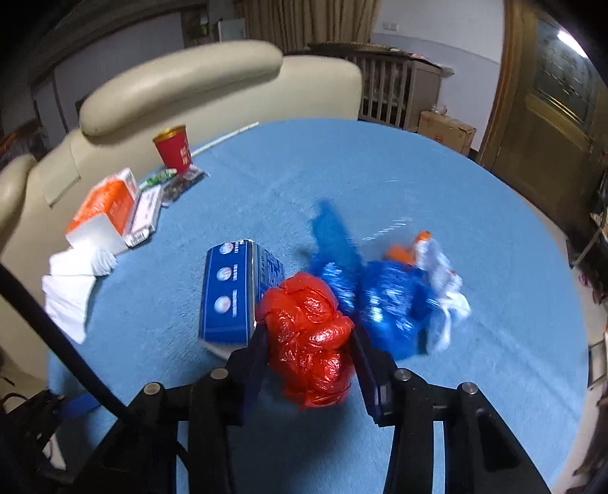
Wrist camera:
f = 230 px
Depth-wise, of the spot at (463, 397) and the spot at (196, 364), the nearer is the spot at (463, 397).
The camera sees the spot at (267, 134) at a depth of 435 millimeters.
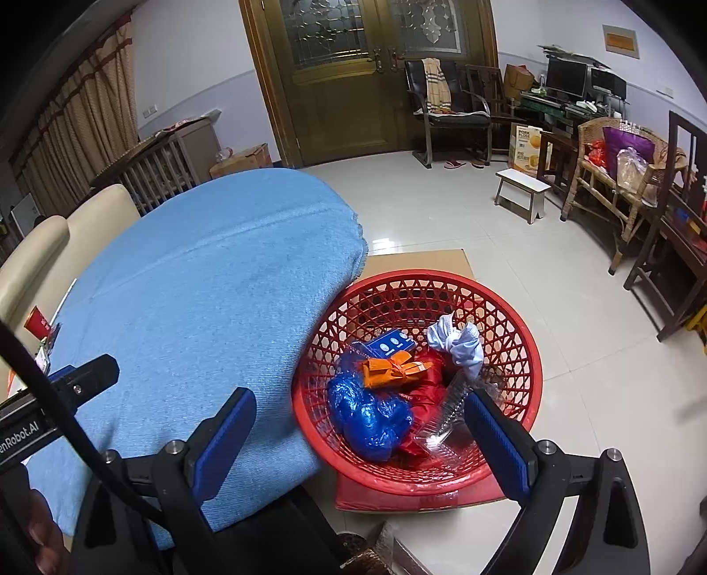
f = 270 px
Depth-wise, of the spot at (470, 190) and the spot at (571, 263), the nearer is the spot at (571, 263).
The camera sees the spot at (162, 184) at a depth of 1644 millimeters.
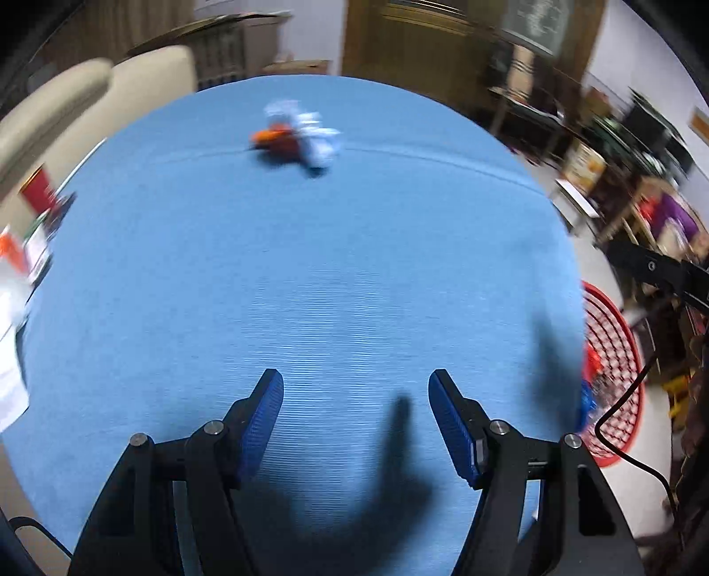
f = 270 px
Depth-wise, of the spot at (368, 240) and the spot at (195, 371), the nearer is the spot at (195, 371).
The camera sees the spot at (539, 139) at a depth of 1737 millimeters.
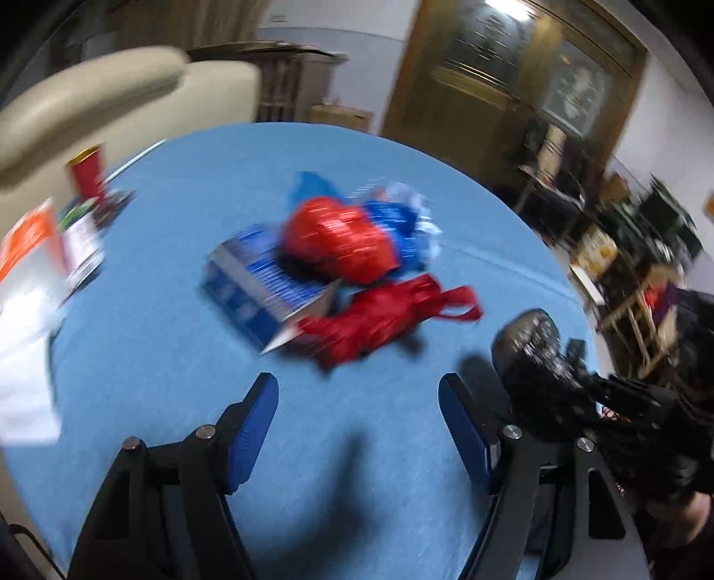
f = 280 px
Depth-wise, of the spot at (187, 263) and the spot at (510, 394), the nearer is the spot at (510, 394).
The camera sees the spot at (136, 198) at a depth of 276 millimeters.
